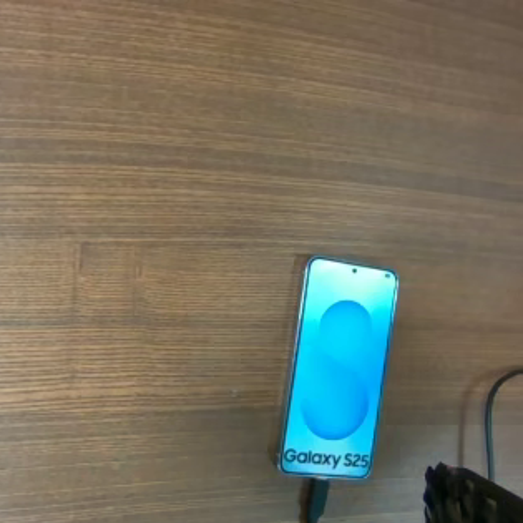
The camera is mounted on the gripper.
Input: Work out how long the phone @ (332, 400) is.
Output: 5.7 in
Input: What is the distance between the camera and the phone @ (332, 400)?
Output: 14.3 in
